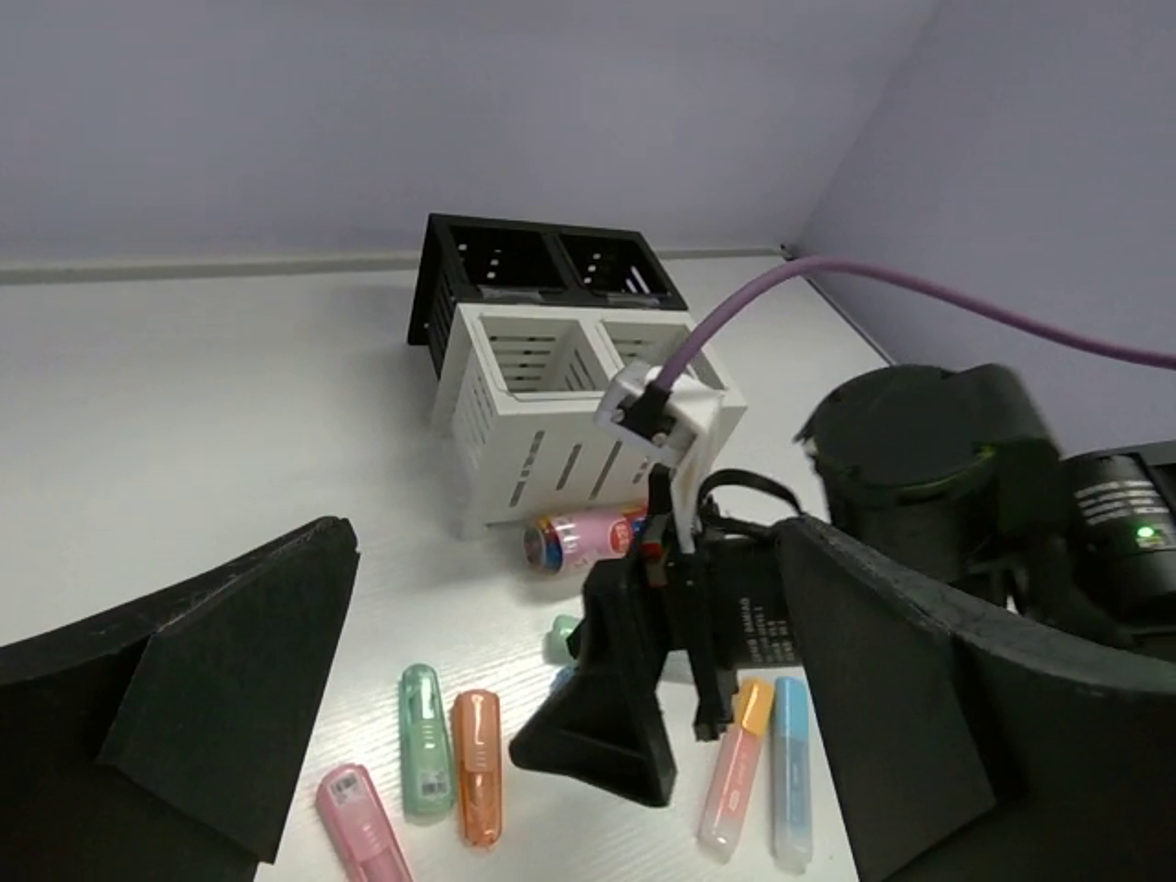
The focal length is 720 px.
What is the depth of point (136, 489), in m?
0.459
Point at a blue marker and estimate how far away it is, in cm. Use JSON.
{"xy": [791, 739], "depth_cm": 47.4}
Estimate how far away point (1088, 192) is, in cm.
73.1
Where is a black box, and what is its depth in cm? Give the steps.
Pixel: (484, 247)
Edges: (414, 300), (644, 240)
Size in pixels = √((644 - 414)² + (300 - 240)²) = 238 px
Actual size ≈ 20.0 cm
Distance = focal length × actual size / size in pixels = 720 × 20.0 / 238 = 60.5 cm
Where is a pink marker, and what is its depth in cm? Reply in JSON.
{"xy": [353, 813], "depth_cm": 36.6}
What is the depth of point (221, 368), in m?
0.548
